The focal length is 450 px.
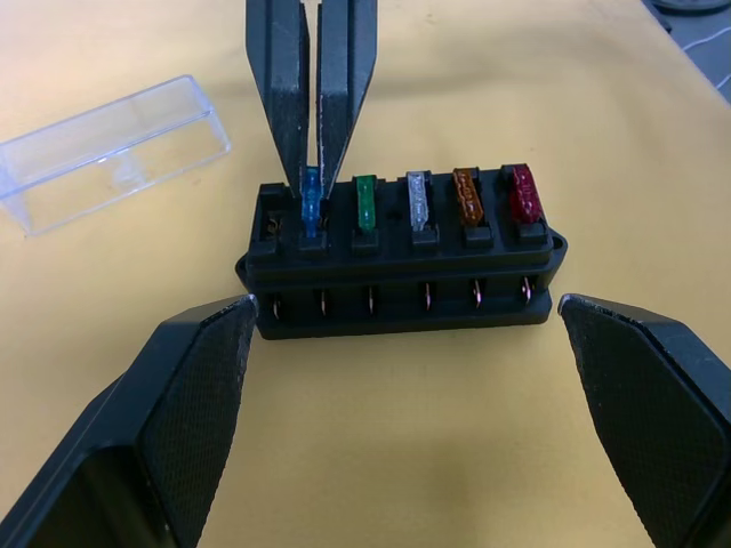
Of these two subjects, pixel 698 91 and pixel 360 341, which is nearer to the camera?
pixel 360 341

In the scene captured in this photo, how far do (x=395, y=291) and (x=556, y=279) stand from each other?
0.058 meters

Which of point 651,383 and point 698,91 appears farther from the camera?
point 698,91

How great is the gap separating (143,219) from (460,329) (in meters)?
0.136

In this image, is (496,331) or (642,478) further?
(496,331)

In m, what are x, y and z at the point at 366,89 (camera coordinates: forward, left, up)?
(0.127, 0.000, 0.052)

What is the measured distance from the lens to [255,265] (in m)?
0.131

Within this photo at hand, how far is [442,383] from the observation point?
13.4cm

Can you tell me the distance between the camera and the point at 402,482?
117 millimetres

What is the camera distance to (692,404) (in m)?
0.061

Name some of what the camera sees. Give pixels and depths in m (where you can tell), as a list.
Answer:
- blue fuse (308,204): 0.133 m
- clear cover (110,153)

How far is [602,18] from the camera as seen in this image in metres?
0.241

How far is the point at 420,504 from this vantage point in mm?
114

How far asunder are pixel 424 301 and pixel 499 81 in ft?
0.438

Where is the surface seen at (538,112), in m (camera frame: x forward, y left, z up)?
(0.200, -0.077, 0.072)

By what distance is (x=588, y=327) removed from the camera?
0.090 metres

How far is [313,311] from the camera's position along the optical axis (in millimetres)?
143

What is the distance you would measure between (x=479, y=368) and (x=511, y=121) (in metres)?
0.118
